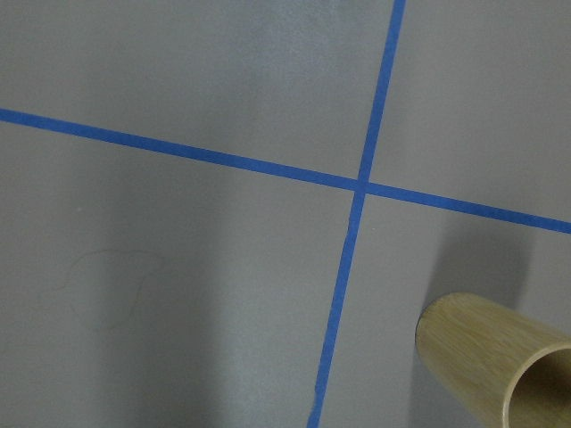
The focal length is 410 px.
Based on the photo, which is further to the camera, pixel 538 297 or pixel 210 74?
pixel 538 297

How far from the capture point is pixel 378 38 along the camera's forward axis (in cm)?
35.0

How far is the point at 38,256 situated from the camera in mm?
340

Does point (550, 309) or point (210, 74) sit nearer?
point (210, 74)

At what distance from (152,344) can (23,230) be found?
141mm

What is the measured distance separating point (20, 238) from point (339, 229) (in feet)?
0.868

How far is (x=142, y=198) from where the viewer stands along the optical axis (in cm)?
34.3

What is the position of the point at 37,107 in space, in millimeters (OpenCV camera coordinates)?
(-203, -86, 335)

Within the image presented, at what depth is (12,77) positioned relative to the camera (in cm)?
33.3

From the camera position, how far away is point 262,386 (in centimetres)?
35.4

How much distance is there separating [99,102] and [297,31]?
17.4 centimetres

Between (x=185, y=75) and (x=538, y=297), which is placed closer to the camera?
(x=185, y=75)

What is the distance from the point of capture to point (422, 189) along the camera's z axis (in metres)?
0.357

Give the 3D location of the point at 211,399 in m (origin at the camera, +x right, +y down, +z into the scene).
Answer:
(-0.064, 0.160, 0.352)

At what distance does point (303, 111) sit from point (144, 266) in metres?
0.187

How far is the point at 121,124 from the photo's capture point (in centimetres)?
34.0

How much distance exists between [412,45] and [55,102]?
301mm

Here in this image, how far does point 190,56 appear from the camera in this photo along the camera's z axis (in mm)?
341

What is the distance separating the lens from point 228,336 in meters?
0.351

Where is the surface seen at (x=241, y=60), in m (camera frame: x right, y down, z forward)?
(-0.038, -0.127, 0.344)

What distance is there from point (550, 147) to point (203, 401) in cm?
37.3
